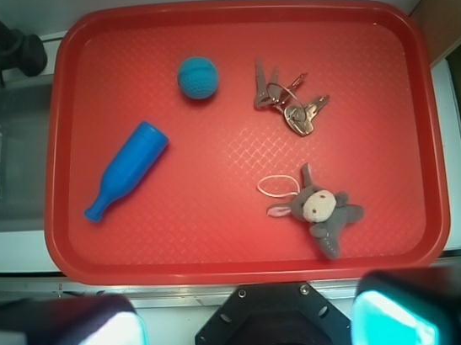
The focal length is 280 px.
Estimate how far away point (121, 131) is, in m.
0.287
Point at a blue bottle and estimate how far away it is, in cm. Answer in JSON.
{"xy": [127, 171], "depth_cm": 25.7}
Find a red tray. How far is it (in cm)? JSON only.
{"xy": [239, 268], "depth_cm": 27.0}
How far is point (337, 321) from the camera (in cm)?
24.2
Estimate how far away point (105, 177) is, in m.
0.257
